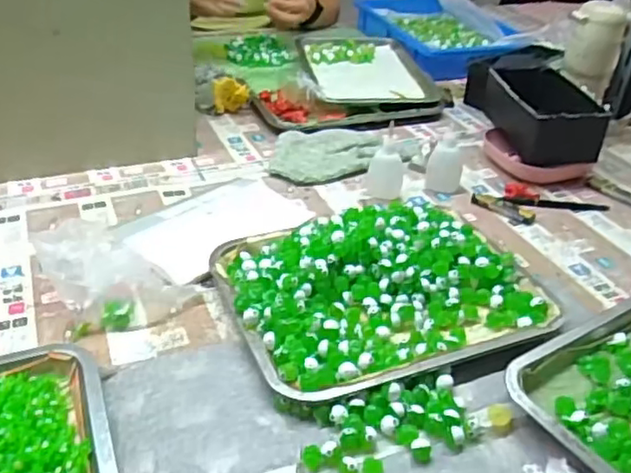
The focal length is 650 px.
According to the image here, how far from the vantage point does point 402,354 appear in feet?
1.858

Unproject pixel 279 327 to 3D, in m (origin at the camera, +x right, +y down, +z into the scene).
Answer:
(-0.032, 0.079, 0.569)

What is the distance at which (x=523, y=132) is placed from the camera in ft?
2.736

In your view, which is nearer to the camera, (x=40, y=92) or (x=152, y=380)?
(x=152, y=380)

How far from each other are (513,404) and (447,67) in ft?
2.601

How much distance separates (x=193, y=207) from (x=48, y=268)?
21.0 cm

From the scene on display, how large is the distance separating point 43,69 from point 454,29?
83.2 centimetres

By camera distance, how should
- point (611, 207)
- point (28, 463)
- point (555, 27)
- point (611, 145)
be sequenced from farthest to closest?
point (555, 27) → point (611, 145) → point (611, 207) → point (28, 463)

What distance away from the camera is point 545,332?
0.588 m

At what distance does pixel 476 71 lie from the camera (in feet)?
3.282

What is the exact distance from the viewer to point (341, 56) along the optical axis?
115.8cm

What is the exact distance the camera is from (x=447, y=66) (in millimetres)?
1175

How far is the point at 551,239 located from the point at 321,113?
0.401 metres

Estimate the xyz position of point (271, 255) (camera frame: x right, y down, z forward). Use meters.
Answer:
(-0.044, 0.020, 0.655)

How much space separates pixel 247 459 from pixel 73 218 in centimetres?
38.5

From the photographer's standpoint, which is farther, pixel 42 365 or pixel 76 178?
pixel 76 178

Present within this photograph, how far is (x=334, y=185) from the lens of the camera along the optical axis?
0.837 meters

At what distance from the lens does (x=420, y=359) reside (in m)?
0.556

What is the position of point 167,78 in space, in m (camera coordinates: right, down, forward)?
(-0.190, -0.204, 0.836)

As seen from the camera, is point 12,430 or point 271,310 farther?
point 271,310

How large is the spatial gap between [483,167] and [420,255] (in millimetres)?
285

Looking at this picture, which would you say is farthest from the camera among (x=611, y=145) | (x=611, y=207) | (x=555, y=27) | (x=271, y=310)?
(x=555, y=27)

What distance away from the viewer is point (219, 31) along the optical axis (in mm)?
1327
